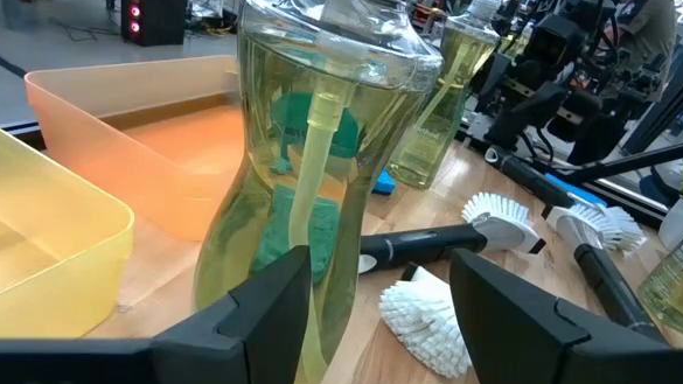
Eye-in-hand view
**Say the depth of pixel column 367, row 372. [centimetres]**
approximately 24.1 cm

**What's the camera depth reading for pixel column 552, row 160 (centimetres)?**
approximately 73.2 cm

**Is pixel column 385, row 72 or pixel column 39, row 166 the nearer one?**
pixel column 385, row 72

